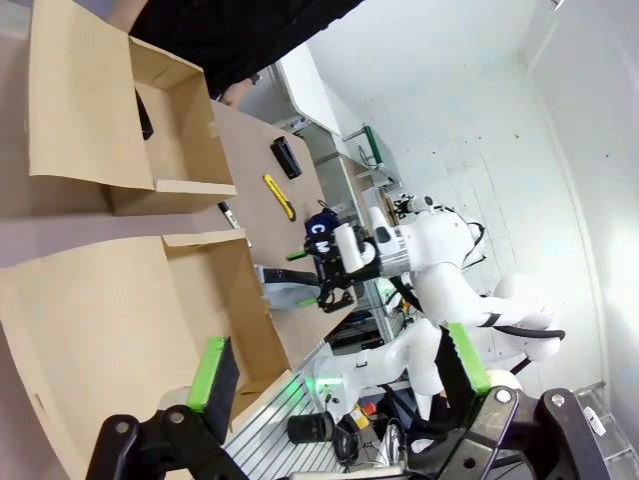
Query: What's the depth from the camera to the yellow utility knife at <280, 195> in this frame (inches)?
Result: approx. 35.5 in
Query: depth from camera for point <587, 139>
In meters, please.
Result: approx. 2.306 m
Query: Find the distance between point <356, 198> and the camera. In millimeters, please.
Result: approx. 2022 mm
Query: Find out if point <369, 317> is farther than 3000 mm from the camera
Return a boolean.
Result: false
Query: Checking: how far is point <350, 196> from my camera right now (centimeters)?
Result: approx. 203.5 cm
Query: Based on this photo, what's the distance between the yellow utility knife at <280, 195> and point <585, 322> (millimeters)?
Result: approx. 3290 mm
